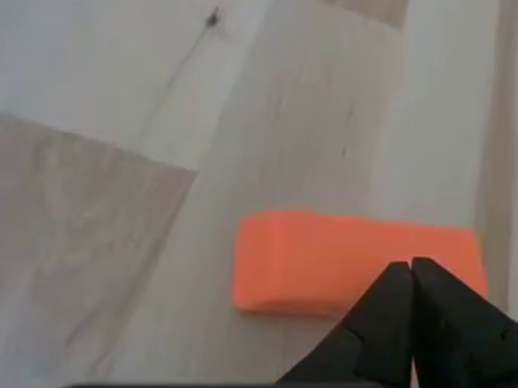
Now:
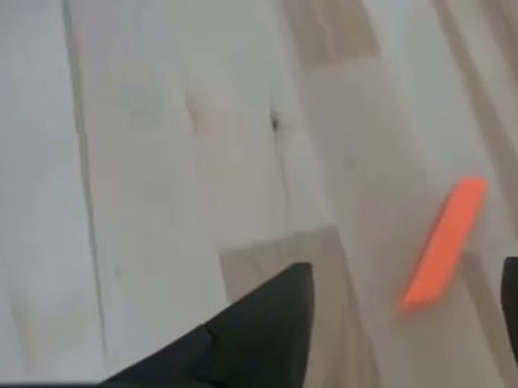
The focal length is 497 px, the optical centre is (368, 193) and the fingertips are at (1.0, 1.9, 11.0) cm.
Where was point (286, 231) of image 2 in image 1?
[122, 142]
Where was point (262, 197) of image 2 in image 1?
[124, 86]
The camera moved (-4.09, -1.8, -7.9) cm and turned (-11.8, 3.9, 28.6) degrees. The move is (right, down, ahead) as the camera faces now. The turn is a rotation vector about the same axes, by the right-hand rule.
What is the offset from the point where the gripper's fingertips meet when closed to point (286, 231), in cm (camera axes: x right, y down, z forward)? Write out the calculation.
In image 1: (122, 142)
Lens distortion: small
Without the rotation = (122, 142) rotated by (11.8, -3.9, -28.6) degrees = (55, 178)
Disparity in x = 55 - 286 = -231 px
Pixels from centre = 55 - 368 = -313 px
Depth = (focal length × move right - pixels from centre × move ahead) / disparity = (497 × (-4.09) - (-313) × (-7.9)) / (-231) = (-2032.73 - 2472.7) / (-231) = -4505.43 / (-231) = 19.5 cm
Right of the camera = (x - centre x) × depth / focal length = (286 - 368) × 19.5 / 497 = -3.2 cm
Down from the camera = (y - centre y) × depth / focal length = (231 - 193) × 19.5 / 497 = 1.5 cm
Offset = (right, down, depth) - fingertips = (-3.2, 1.5, 19.5) - (1.0, 1.9, 11.0) = (-4.2, -0.4, 8.5) cm
Is that point where the fingertips would close? no
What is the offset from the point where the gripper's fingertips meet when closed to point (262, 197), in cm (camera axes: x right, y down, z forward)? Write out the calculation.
In image 1: (124, 86)
Lens distortion: small
Without the rotation = (124, 86) rotated by (11.8, -3.9, -28.6) degrees = (21, 124)
Disparity in x = 21 - 262 = -241 px
Pixels from centre = 21 - 368 = -347 px
Depth = (focal length × move right - pixels from centre × move ahead) / disparity = (497 × (-4.09) - (-347) × (-7.9)) / (-241) = (-2032.73 - 2741.3) / (-241) = -4774.03 / (-241) = 19.8 cm
Right of the camera = (x - centre x) × depth / focal length = (262 - 368) × 19.8 / 497 = -4.2 cm
Down from the camera = (y - centre y) × depth / focal length = (197 - 193) × 19.8 / 497 = 0.2 cm
Offset = (right, down, depth) - fingertips = (-4.2, 0.2, 19.8) - (1.0, 1.9, 11.0) = (-5.2, -1.7, 8.8) cm
Is that point where the fingertips would close? no
